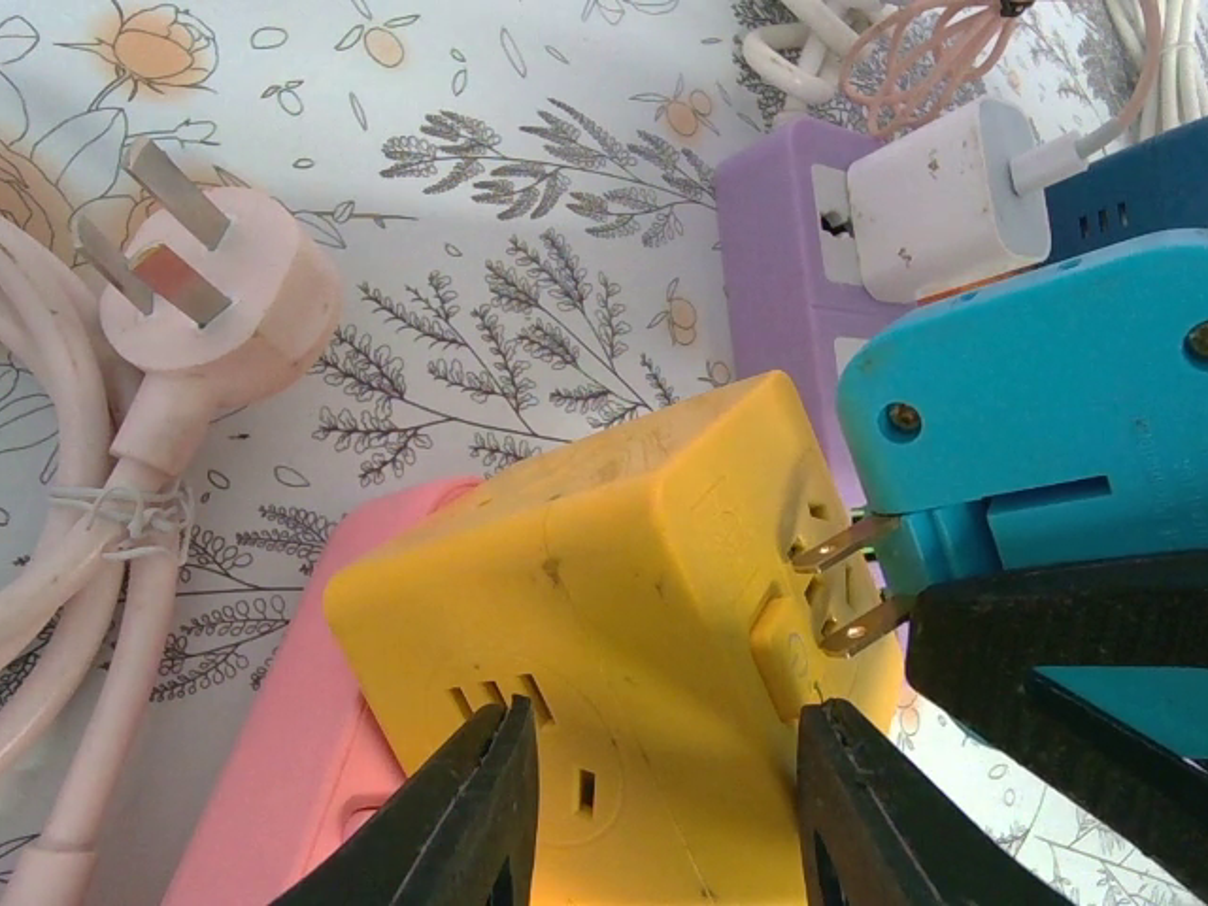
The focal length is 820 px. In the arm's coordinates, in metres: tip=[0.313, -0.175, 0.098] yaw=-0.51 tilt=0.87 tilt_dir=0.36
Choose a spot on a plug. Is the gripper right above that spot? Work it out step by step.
Plug: at (219, 301)
Spot straight below the gripper: (663, 745)
Offset right in the picture ≈ -0.042 m
Offset up in the picture ≈ 0.066 m
Picture right, in the arm's axes = (cos(yaw), sin(yaw)) = (cos(-0.51), sin(-0.51)) = (0.873, -0.488)
Picture up, in the arm's axes = (-sin(yaw), cos(yaw)) = (0.488, 0.873)
Move = offset right * picture right + offset up * picture up = -0.042 * (0.873, -0.488) + 0.066 * (0.488, 0.873) = (-0.004, 0.078) m
Goal = tip + move = (0.313, -0.175) + (-0.004, 0.078) = (0.309, -0.097) m
Length of the move = sqrt((-0.004)^2 + 0.078^2) = 0.078 m
Lined up (within 0.02 m)? 0.078 >= 0.02, so no
